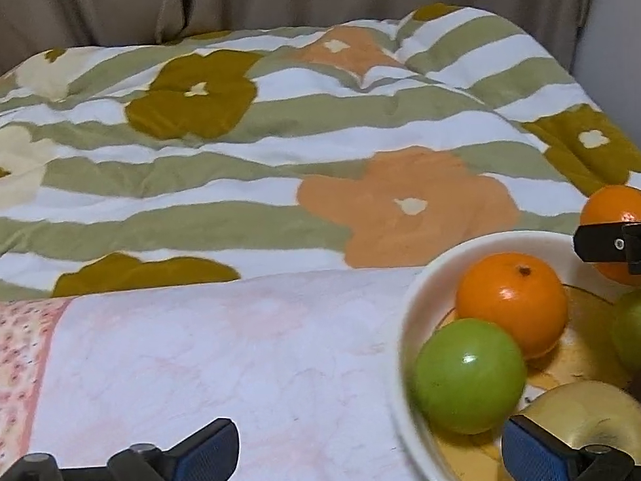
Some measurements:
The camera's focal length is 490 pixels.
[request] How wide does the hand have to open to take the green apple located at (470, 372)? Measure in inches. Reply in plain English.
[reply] For the green apple located at (470, 372), the width is 2.0 inches.
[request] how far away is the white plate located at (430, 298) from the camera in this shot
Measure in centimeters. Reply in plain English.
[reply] Relative to the camera, the white plate located at (430, 298) sits at a depth of 26.5 centimeters.
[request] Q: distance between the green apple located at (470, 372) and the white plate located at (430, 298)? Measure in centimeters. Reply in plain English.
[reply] The white plate located at (430, 298) lies at a distance from the green apple located at (470, 372) of about 6.6 centimeters.
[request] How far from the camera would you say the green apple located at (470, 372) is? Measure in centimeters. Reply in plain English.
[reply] Along the camera's viewing axis, the green apple located at (470, 372) is 21.0 centimeters out.
